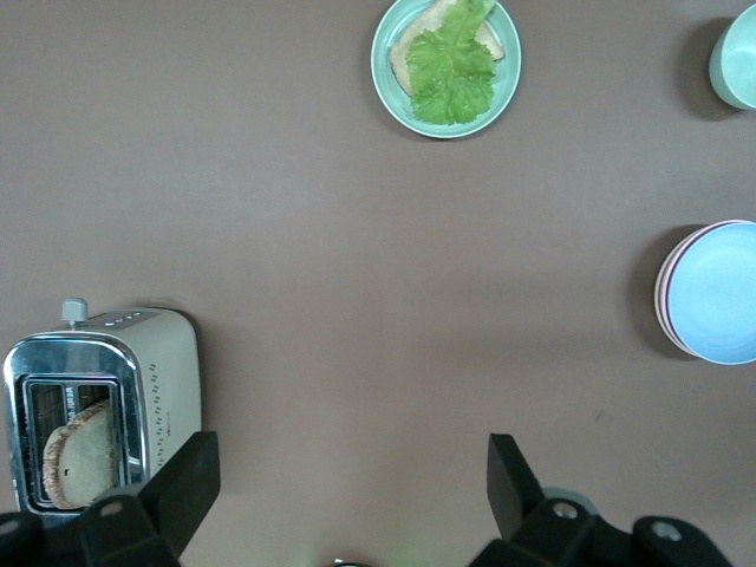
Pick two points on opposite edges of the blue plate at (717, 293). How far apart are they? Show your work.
Real size ≈ 18.1 cm
Edge pixels: (711, 232), (711, 360)
Apparent size = 360 - 232 = 128 px
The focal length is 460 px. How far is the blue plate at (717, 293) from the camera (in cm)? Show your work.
Depth = focal length · real size / apparent size = 460 · 18.1 / 128 = 65.0 cm
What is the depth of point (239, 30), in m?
0.62
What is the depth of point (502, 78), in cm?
61.6
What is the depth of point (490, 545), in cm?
8.7
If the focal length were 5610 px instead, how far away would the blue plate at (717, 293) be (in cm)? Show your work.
Depth = focal length · real size / apparent size = 5610 · 18.1 / 128 = 793.3 cm
